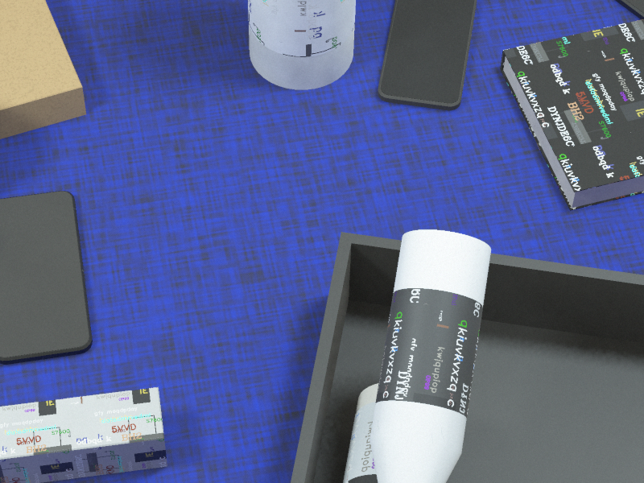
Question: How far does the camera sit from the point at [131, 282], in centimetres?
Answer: 131 centimeters

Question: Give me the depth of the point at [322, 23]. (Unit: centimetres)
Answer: 137 centimeters

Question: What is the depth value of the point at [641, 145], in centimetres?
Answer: 137 centimeters

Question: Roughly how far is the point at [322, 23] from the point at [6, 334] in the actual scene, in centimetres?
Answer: 35 centimeters

